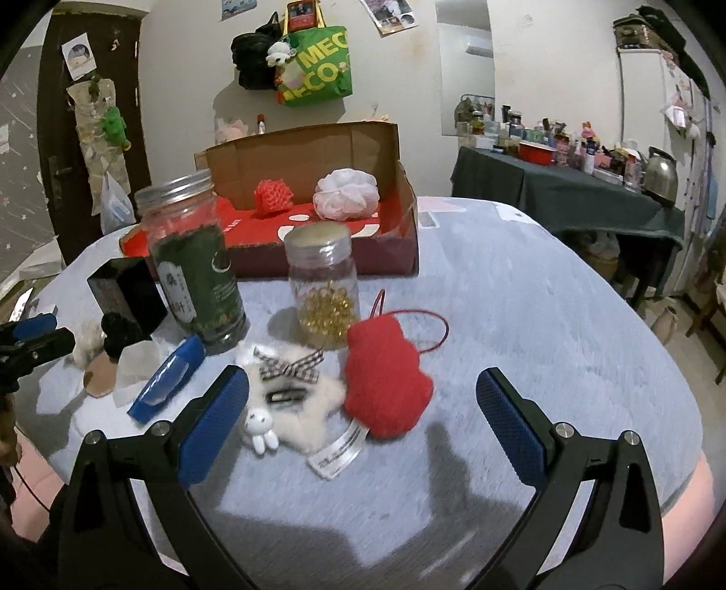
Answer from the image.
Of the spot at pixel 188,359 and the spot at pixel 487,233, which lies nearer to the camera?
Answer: the spot at pixel 188,359
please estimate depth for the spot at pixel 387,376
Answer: approx. 5.3 in
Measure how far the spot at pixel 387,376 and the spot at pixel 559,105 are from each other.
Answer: approx. 70.8 in
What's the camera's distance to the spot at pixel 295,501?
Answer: approx. 4.0 in
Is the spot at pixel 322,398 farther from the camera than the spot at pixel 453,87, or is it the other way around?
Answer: the spot at pixel 453,87
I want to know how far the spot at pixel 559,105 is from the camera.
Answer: approx. 40.4 in
